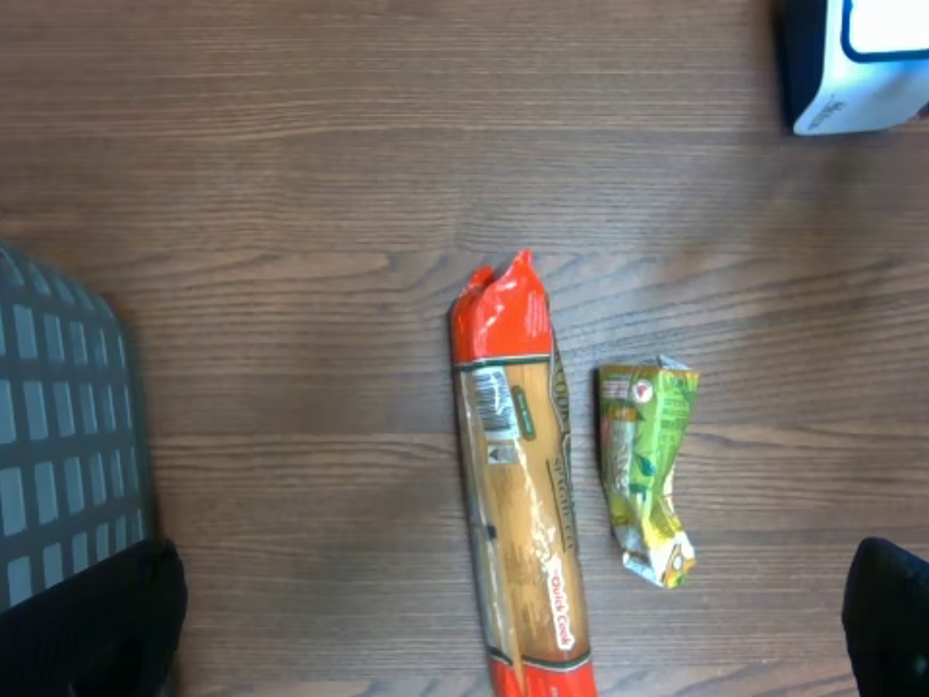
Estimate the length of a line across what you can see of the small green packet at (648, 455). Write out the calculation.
Physical size ≈ 13.1 cm
Endpoints: (648, 364), (648, 579)
Size in the image = 579 - 364 = 215 px
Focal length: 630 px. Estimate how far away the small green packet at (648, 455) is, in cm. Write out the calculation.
Distance from the camera = focal length × physical size / size in the image = 630 × 13.1 / 215 = 38.4 cm
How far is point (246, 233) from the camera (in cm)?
42.5
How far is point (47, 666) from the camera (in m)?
0.07
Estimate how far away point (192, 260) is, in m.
0.42
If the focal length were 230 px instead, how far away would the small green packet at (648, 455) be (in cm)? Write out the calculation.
Distance from the camera = focal length × physical size / size in the image = 230 × 13.1 / 215 = 14.0 cm
